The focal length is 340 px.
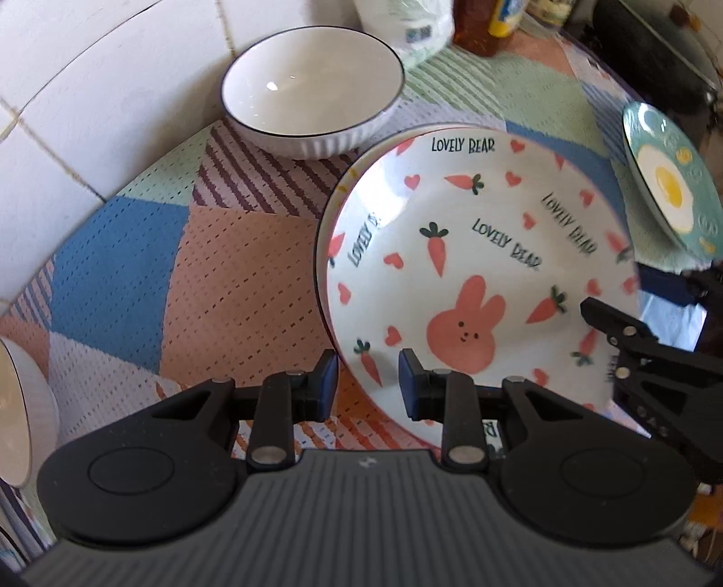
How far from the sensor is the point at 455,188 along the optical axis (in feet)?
0.647

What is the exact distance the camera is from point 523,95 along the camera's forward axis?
273mm

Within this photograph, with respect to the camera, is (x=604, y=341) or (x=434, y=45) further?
(x=434, y=45)

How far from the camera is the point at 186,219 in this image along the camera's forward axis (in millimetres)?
218

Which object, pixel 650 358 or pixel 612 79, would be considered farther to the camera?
pixel 612 79

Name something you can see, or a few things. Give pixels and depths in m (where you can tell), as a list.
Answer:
- rabbit-and-carrot plate [475, 253]: 0.195 m
- white black-rimmed plate [357, 165]

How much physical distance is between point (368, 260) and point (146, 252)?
165mm

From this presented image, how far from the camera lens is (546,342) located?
0.176 metres

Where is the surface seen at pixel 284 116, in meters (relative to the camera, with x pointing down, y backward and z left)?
(-0.115, -0.217, 0.057)

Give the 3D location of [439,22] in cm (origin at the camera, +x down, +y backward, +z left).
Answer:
(-21.4, -21.8, -6.3)

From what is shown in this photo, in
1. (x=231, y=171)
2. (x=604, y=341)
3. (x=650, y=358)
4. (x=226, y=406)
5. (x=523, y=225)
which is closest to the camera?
(x=226, y=406)

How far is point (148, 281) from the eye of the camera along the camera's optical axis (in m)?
0.205

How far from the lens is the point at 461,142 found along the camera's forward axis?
7.56 inches

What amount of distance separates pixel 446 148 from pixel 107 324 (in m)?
0.265

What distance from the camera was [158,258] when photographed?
8.25 inches

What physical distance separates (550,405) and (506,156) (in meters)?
0.166

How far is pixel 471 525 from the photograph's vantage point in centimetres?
4.0

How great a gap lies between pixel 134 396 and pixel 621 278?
0.332 meters
